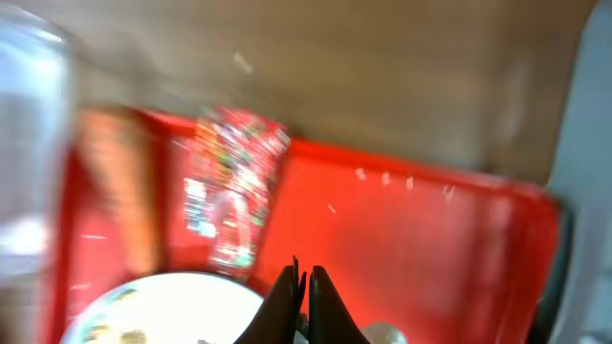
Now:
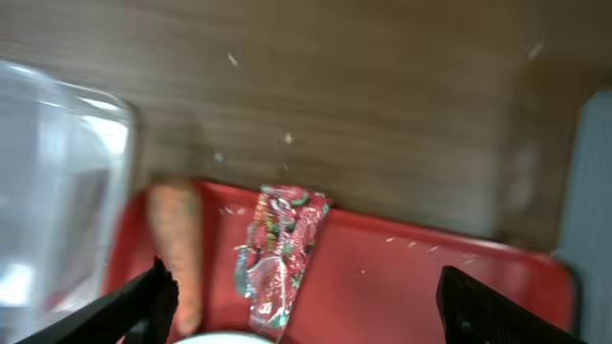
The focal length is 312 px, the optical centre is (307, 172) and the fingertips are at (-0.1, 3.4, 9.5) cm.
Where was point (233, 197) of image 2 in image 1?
[182, 128]
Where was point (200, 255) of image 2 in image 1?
[150, 192]
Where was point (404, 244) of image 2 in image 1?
[378, 178]
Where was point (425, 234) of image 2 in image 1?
[400, 168]
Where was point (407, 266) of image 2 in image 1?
[382, 201]
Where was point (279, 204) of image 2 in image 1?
[231, 132]
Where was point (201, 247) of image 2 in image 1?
[150, 183]
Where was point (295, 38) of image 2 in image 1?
out of view
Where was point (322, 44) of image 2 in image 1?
out of view
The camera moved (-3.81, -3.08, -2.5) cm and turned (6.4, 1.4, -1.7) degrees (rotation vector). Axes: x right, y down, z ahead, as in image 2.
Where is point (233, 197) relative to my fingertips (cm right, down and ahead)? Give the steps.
Same point in image 1: (182, 128)
Lens distortion: small
Corrected for the turn = (182, 128) rotated by (-6.4, -1.4, 1.7) degrees = (175, 159)
Parallax in x = 175 - 233 = -58 px
Pixels from centre = 175 - 307 = -132 px
Depth = (focal length * move right - pixels from centre * move ahead) / parallax = (312 * (-3.81) - (-132) * (-2.5)) / (-58) = (-1188.72 - 330) / (-58) = -1518.72 / (-58) = 26.2 cm
Right of the camera = (x - centre x) * depth / focal length = (233 - 307) * 26.2 / 312 = -6.2 cm
Down from the camera = (y - centre y) * depth / focal length = (197 - 172) * 26.2 / 312 = 2.1 cm
Offset = (right, down, depth) - fingertips = (-6.2, 2.1, 26.2) - (-0.1, 3.4, 9.5) = (-6.1, -1.3, 16.7) cm
Would the fingertips close on that exact spot? no
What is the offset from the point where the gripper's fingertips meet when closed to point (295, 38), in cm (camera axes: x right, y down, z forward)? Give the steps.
Same point in image 1: out of view, so can't triangulate
Depth by eye: about 27.3 cm
Right of the camera = (x - centre x) * depth / focal length = (295 - 307) * 27.3 / 312 = -1.1 cm
Down from the camera = (y - centre y) * depth / focal length = (38 - 172) * 27.3 / 312 = -11.7 cm
Offset = (right, down, depth) - fingertips = (-1.1, -11.7, 27.3) - (-0.1, 3.4, 9.5) = (-1.0, -15.1, 17.8) cm
Would the fingertips close on that exact spot? no
